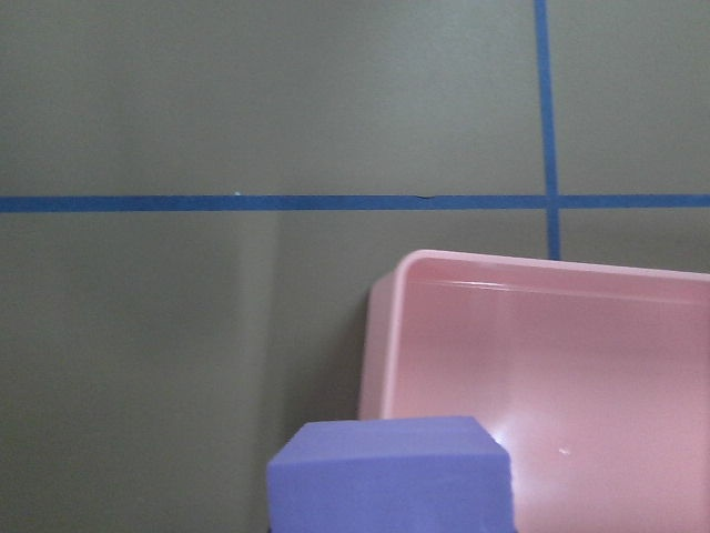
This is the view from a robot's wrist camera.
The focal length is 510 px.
<question>Give the depth of pixel (426, 42) relative to the camera. No need to be exact. Write numbers in words.</question>
<answer>fifteen inches</answer>
<question>Relative to pixel (668, 274), how far back does pixel (524, 446) sit? No need to be exact. Write numbers in words.</question>
<answer>three inches</answer>
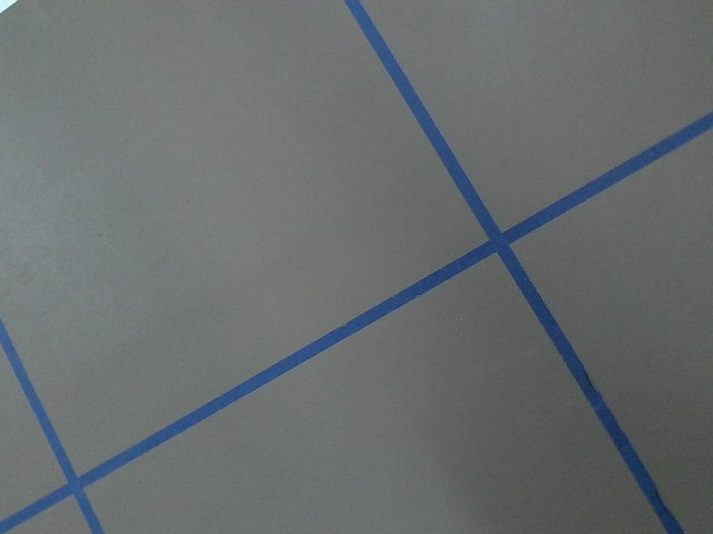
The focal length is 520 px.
<question>Give the depth of pixel (312, 427) relative to the camera. No need to be exact. Write numbers in words.</question>
<answer>sixteen inches</answer>
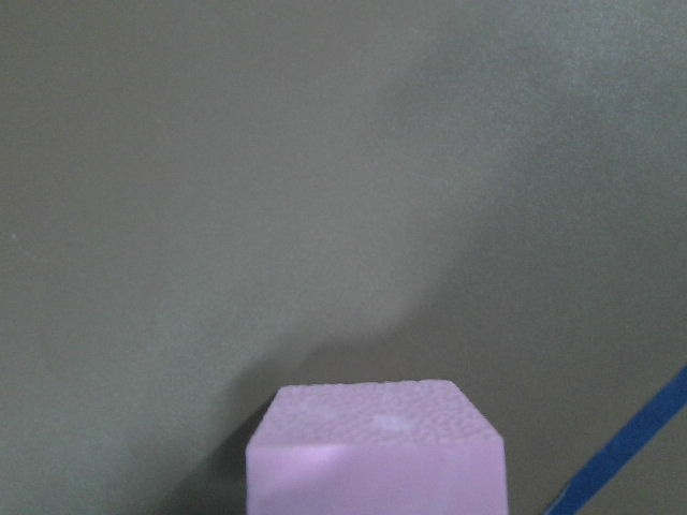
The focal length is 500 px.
<question>Give the depth of pixel (122, 488) relative to the camera. No need to be exact. Write numbers in words.</question>
<answer>seven inches</answer>
